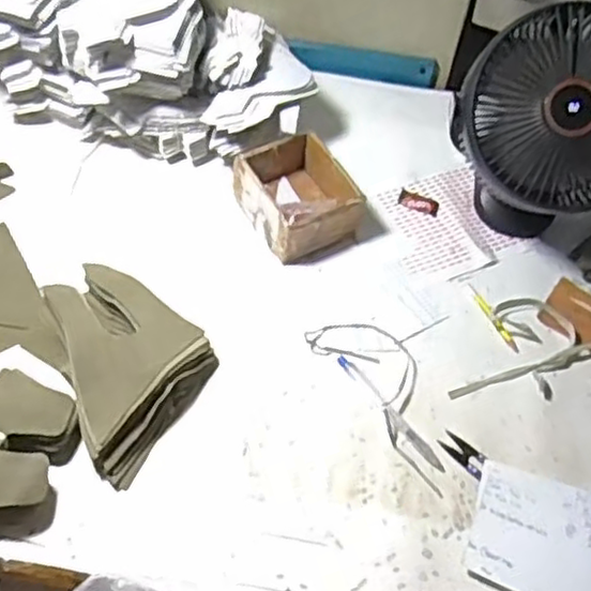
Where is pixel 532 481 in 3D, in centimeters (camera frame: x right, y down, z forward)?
(21.6, 17.0, 67.2)

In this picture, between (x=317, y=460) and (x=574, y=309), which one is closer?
(x=317, y=460)

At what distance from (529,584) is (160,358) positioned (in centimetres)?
37.7

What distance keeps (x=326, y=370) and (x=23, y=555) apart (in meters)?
0.32

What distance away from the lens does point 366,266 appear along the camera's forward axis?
32.79 inches

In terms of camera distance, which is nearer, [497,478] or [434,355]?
[497,478]

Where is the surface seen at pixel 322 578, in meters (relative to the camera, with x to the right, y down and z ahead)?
(0.023, 0.238, 0.610)

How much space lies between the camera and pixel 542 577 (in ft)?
2.04

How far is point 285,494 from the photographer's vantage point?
2.153ft

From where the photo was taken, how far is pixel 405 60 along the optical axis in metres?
1.04

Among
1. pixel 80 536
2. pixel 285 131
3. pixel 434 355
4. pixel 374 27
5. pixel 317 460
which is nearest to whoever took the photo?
pixel 80 536

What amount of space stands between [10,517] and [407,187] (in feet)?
1.92

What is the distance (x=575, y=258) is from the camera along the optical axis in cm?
86.0

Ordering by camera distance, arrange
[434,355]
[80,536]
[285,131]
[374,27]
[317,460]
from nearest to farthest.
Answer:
[80,536] < [317,460] < [434,355] < [285,131] < [374,27]

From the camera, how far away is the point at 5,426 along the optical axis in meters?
0.64

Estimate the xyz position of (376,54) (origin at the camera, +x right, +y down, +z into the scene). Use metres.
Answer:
(0.111, -0.334, 1.036)

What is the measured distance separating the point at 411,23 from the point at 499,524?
2.177 ft

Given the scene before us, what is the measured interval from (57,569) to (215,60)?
0.56 m

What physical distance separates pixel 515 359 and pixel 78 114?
58.9cm

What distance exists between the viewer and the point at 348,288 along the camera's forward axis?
0.81 m

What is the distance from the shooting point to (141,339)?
0.69m

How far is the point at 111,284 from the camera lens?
0.74 m
